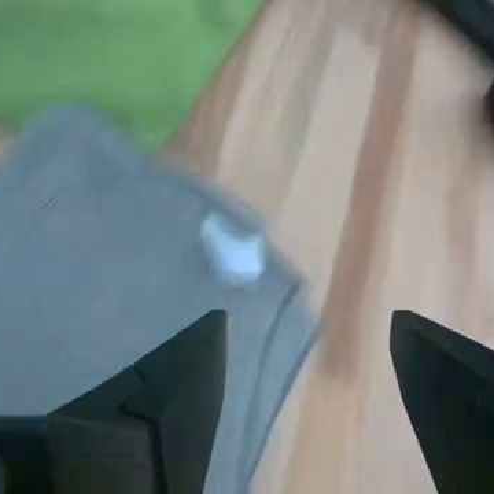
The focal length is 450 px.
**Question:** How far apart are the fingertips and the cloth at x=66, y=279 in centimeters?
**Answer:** 13.8cm

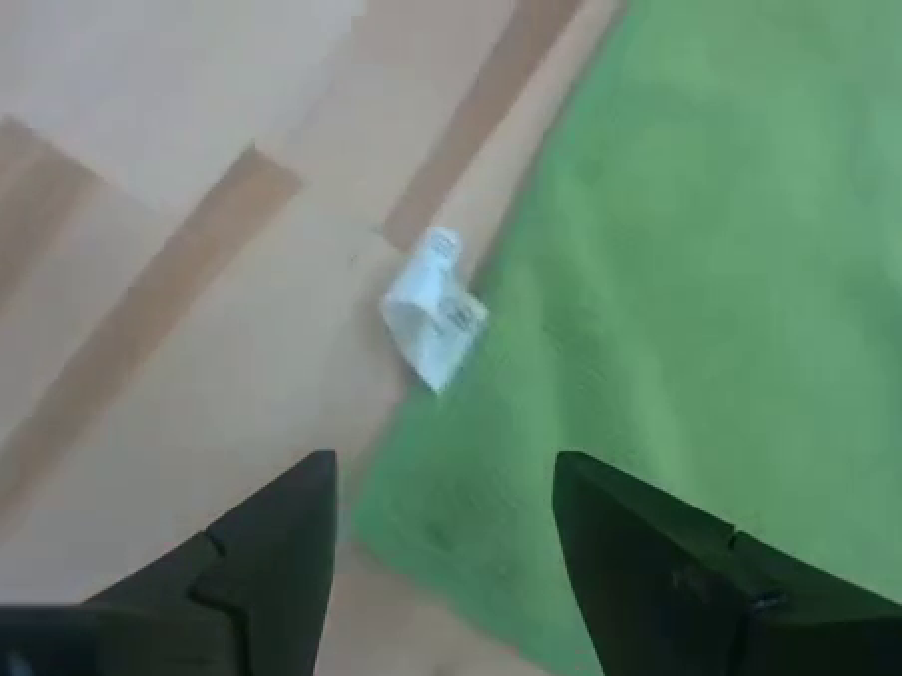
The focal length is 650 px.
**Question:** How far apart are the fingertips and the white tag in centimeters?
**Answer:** 4.6cm

